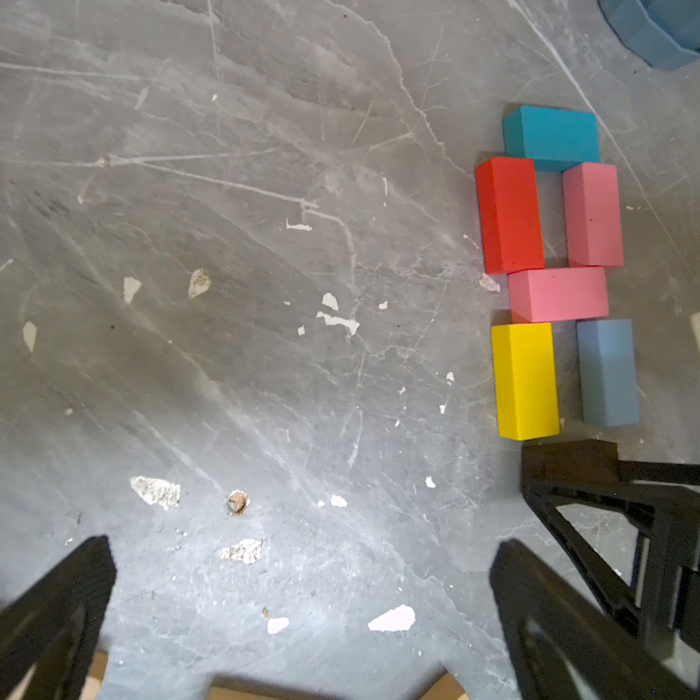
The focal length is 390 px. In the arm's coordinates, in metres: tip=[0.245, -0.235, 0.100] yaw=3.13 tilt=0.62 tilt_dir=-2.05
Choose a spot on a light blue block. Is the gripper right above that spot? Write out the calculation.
Light blue block: at (605, 339)
Where the gripper would land: (234, 468)
Error right in the picture ≈ 0.223 m
Error up in the picture ≈ 0.060 m
Picture right, in the arm's axes = (cos(yaw), sin(yaw)) = (cos(3.13), sin(3.13)) = (-1.000, 0.012)
Picture up, in the arm's axes = (-sin(yaw), cos(yaw)) = (-0.012, -1.000)
Move = error right × picture right + error up × picture up = 0.223 × (-1.000, 0.012) + 0.060 × (-0.012, -1.000) = (-0.224, -0.057) m
New position = tip + move = (0.245, -0.235) + (-0.224, -0.057) = (0.021, -0.292) m
Distance to move = √((-0.224)² + (-0.057)²) = 0.231 m
Lined up (within 0.02 m)? 0.231 ≥ 0.02, so no
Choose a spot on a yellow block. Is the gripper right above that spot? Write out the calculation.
Yellow block: at (523, 341)
Where the gripper would land: (234, 468)
Error right in the picture ≈ 0.159 m
Error up in the picture ≈ 0.058 m
Picture right, in the arm's axes = (cos(yaw), sin(yaw)) = (cos(3.13), sin(3.13)) = (-1.000, 0.012)
Picture up, in the arm's axes = (-sin(yaw), cos(yaw)) = (-0.012, -1.000)
Move = error right × picture right + error up × picture up = 0.159 × (-1.000, 0.012) + 0.058 × (-0.012, -1.000) = (-0.160, -0.056) m
New position = tip + move = (0.245, -0.235) + (-0.160, -0.056) = (0.085, -0.291) m
Distance to move = √((-0.160)² + (-0.056)²) = 0.170 m
Lined up (within 0.02 m)? 0.170 ≥ 0.02, so no
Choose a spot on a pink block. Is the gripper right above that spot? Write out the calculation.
Pink block: at (593, 229)
Where the gripper would land: (234, 468)
Error right in the picture ≈ 0.218 m
Error up in the picture ≈ 0.124 m
Picture right, in the arm's axes = (cos(yaw), sin(yaw)) = (cos(3.13), sin(3.13)) = (-1.000, 0.012)
Picture up, in the arm's axes = (-sin(yaw), cos(yaw)) = (-0.012, -1.000)
Move = error right × picture right + error up × picture up = 0.218 × (-1.000, 0.012) + 0.124 × (-0.012, -1.000) = (-0.219, -0.121) m
New position = tip + move = (0.245, -0.235) + (-0.219, -0.121) = (0.026, -0.356) m
Distance to move = √((-0.219)² + (-0.121)²) = 0.250 m
Lined up (within 0.02 m)? 0.250 ≥ 0.02, so no
